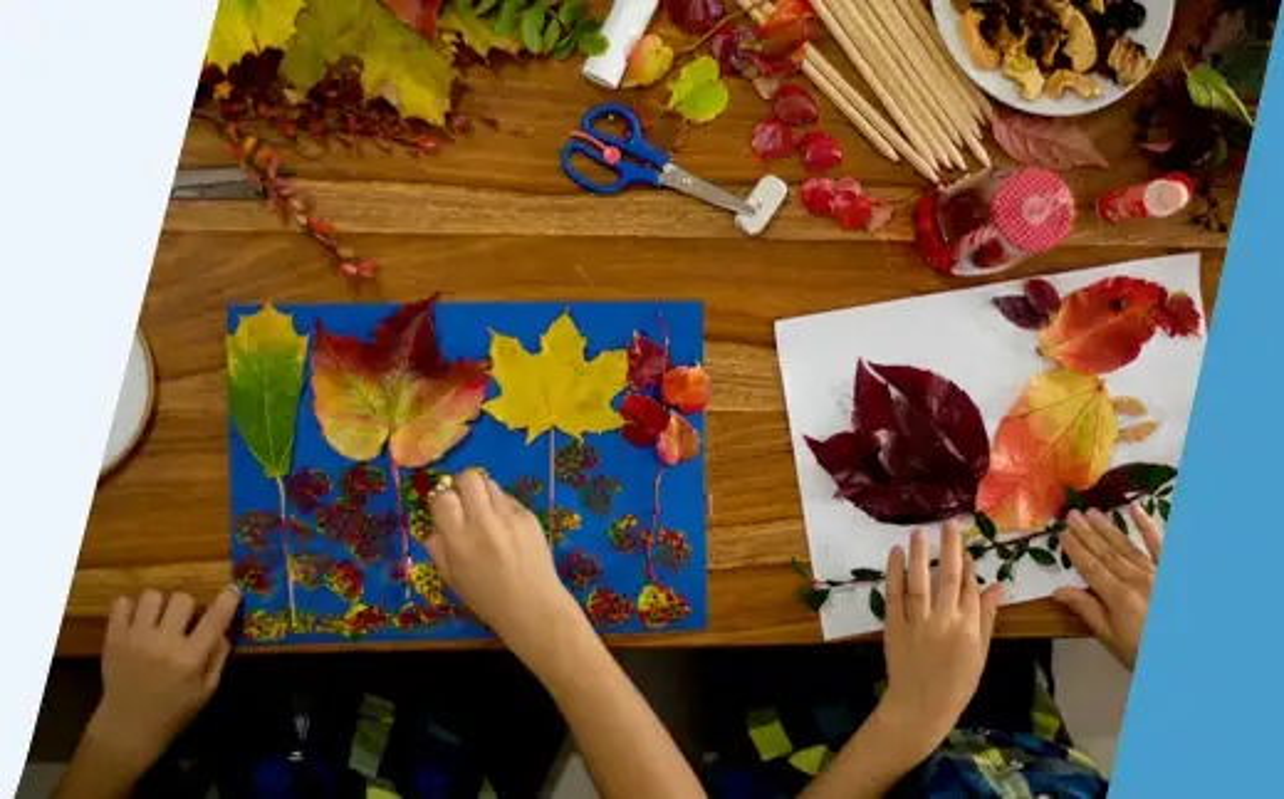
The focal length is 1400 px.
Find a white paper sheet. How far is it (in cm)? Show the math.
Pixel: (985, 379)
Endpoints: (797, 468), (1203, 305)
Apparent size = √((1203 - 797)² + (468 - 305)²) = 437 px
Real size ≈ 28.0 cm
Distance from the camera = focal length × real size / apparent size = 1400 × 28.0 / 437 = 89.7 cm
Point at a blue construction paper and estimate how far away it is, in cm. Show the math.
Pixel: (496, 461)
Endpoints: (233, 505), (703, 431)
Apparent size = √((703 - 233)² + (505 - 431)²) = 476 px
Real size ≈ 30.0 cm
Distance from the camera = focal length × real size / apparent size = 1400 × 30.0 / 476 = 88.2 cm
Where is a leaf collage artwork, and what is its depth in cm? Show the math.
Pixel: (456, 414)
Endpoints: (233, 468), (698, 448)
Apparent size = √((698 - 233)² + (468 - 448)²) = 465 px
Real size ≈ 29.2 cm
Distance from the camera = focal length × real size / apparent size = 1400 × 29.2 / 465 = 87.9 cm
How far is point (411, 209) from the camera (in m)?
0.873
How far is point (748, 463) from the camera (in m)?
0.887
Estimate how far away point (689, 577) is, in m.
0.880
